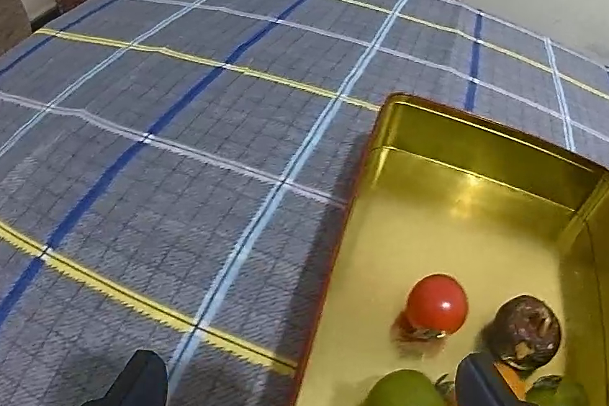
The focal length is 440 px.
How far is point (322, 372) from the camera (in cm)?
19.9
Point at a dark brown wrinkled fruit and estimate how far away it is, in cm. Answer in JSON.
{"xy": [525, 332], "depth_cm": 19.9}
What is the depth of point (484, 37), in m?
0.47
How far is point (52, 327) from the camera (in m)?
0.20
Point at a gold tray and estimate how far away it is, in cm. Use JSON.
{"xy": [465, 196], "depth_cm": 28.3}
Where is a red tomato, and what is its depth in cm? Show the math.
Pixel: (437, 300)
Endpoints: (436, 274), (436, 335)
Size in the image = 335 - 274 = 61 px
Real size: about 2.9 cm
Depth = focal length * real size / size in the image = 440 * 2.9 / 61 = 20.9 cm
